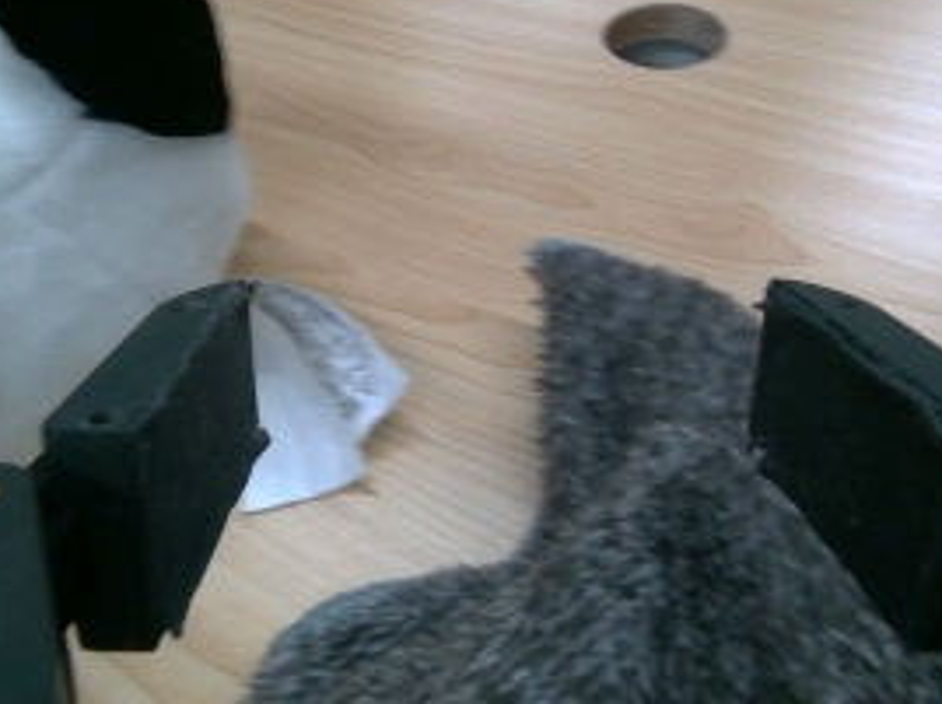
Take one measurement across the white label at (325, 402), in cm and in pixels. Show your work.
True size ≈ 5.1 cm
Edge pixels: (320, 496), (331, 304)
Size in pixels = √((331 - 320)² + (496 - 304)²) = 192 px
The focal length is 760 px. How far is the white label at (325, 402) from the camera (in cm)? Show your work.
Depth = focal length · true size / size in pixels = 760 · 5.1 / 192 = 20.2 cm
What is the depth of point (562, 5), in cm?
33.8
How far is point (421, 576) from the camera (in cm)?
17.5
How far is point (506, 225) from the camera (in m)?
0.251
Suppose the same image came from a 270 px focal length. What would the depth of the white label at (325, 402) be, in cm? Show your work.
Depth = focal length · true size / size in pixels = 270 · 5.1 / 192 = 7.2 cm
